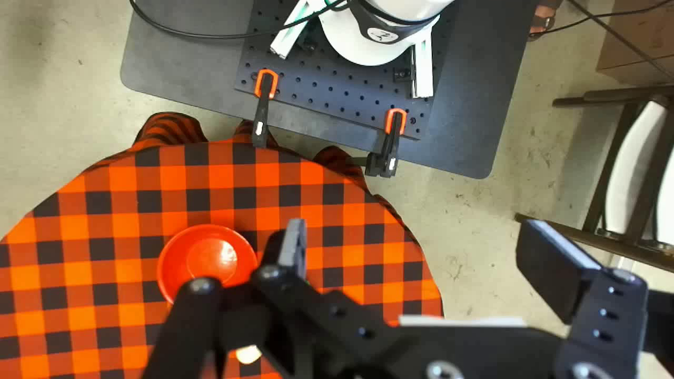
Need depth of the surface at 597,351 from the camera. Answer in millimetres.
80 millimetres.
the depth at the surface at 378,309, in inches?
30.2 inches.
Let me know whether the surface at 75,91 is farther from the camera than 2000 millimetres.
No.
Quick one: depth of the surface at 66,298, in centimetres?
69.2 centimetres.
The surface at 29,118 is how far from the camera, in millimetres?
1302 millimetres.
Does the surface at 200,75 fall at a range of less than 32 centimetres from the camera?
No.
